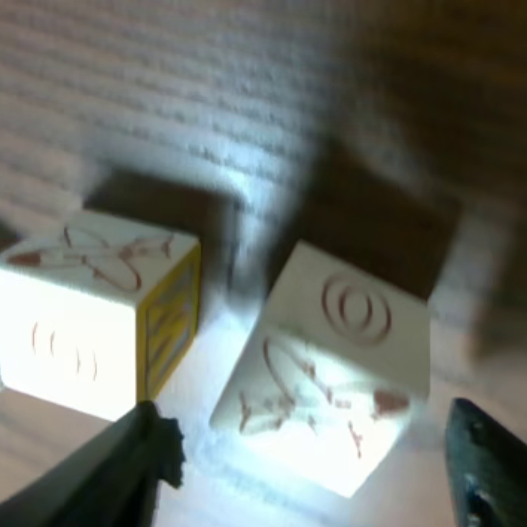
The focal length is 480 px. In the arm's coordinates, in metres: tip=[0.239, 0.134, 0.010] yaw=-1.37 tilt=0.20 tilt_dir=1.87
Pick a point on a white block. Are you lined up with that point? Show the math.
White block: at (91, 285)
Spot straight below the gripper: (296, 443)
Offset right in the picture ≈ -0.037 m
Offset up in the picture ≈ 0.032 m
Picture right, in the arm's axes = (cos(yaw), sin(yaw)) = (cos(-1.37), sin(-1.37)) = (0.199, -0.980)
Picture up, in the arm's axes = (-sin(yaw), cos(yaw)) = (0.980, 0.199)
Move = offset right × picture right + offset up × picture up = -0.037 × (0.199, -0.980) + 0.032 × (0.980, 0.199) = (0.024, 0.043) m
Target = tip + move = (0.239, 0.134) + (0.024, 0.043) = (0.263, 0.177) m
Length of the move = √(0.024² + 0.043²) = 0.049 m
Lined up (within 0.02 m)? 0.049 ≥ 0.02, so no
